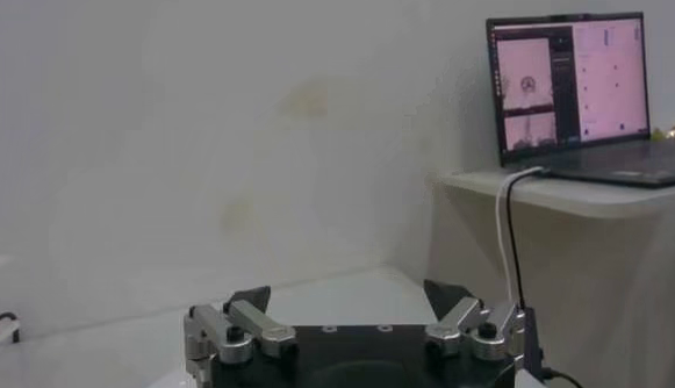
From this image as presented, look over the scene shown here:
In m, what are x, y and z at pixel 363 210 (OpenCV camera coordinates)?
(0.048, 0.032, 0.727)

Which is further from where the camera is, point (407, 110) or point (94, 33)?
point (407, 110)

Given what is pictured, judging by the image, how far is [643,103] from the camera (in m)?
0.779

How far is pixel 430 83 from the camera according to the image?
0.738 m

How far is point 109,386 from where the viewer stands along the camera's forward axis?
0.445 metres

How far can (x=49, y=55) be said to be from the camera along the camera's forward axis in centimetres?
56.3

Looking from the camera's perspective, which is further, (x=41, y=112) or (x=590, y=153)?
(x=590, y=153)

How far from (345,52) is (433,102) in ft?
0.643

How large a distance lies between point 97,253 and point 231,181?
0.245 metres

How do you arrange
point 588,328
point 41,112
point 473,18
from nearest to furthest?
point 41,112 < point 473,18 < point 588,328

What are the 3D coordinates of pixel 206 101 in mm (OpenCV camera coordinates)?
(-217, -152, 630)

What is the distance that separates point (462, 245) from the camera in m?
0.795

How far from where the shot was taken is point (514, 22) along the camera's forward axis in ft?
2.232

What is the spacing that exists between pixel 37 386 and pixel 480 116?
833 mm

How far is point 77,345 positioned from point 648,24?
4.194ft

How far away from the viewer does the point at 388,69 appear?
2.335 feet

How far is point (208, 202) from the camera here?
2.128ft

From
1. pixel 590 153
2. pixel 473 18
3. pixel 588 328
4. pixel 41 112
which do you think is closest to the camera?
pixel 41 112

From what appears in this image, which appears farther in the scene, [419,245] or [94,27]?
[419,245]

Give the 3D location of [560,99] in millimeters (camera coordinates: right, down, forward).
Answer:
(412, -175, 714)

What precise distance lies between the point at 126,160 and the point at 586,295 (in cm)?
98.6

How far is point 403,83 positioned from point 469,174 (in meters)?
0.216

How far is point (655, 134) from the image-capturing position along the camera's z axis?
2.552 feet
